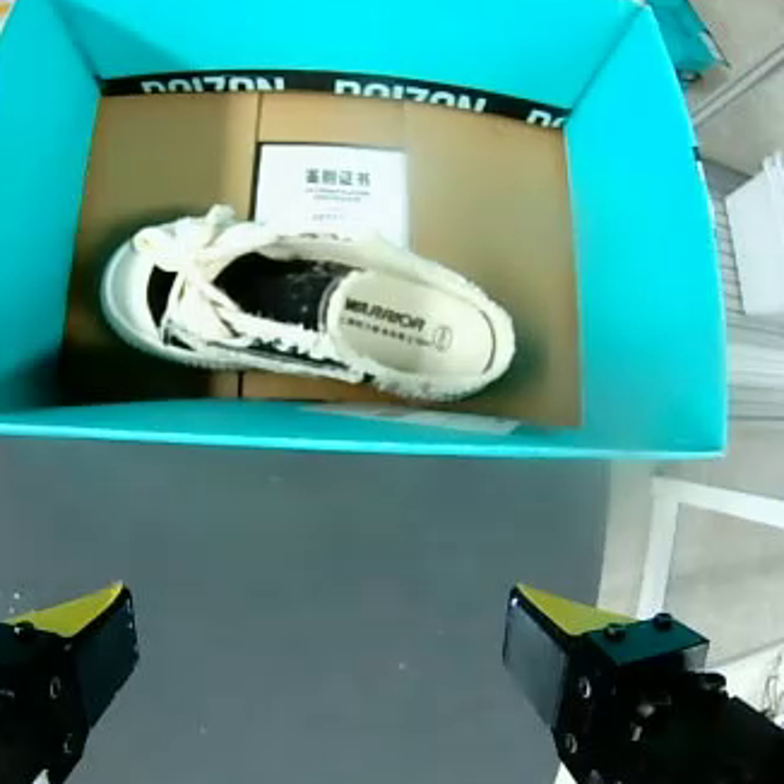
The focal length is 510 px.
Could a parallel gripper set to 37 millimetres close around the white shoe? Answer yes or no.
No
